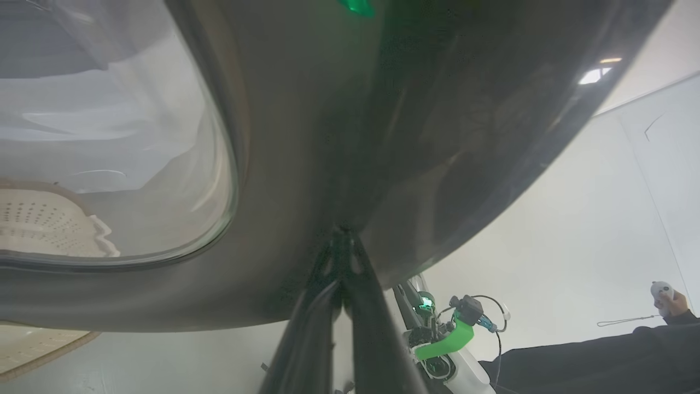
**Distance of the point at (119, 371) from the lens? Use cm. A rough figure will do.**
41

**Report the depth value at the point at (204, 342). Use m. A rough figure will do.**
0.53

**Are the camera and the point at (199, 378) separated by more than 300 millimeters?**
yes

